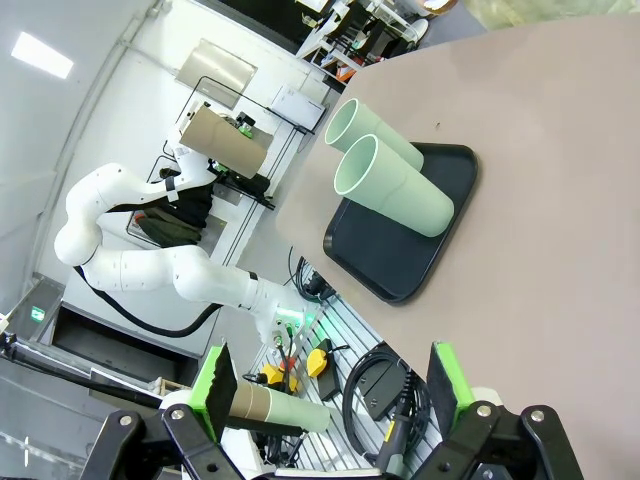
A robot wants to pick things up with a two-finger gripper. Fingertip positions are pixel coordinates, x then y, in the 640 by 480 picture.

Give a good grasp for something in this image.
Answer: [[367, 210], [401, 147]]

